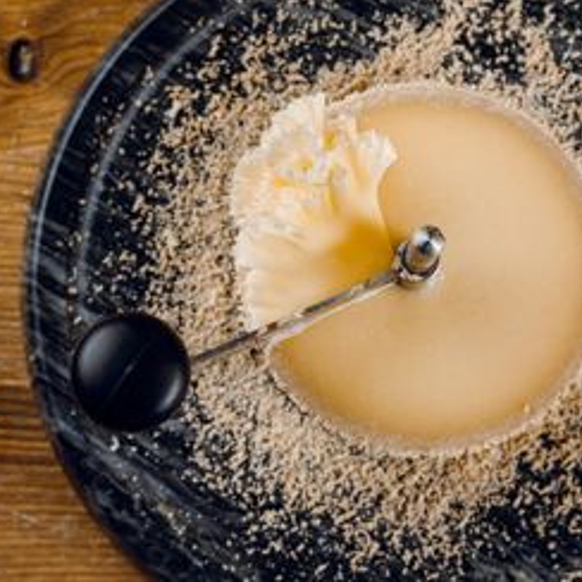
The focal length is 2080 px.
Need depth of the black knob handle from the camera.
About 0.555 metres

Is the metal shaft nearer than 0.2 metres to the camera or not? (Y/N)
N

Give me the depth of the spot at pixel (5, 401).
About 0.631 metres

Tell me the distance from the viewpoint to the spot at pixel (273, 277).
About 0.602 metres

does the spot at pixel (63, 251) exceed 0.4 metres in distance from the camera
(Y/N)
Y

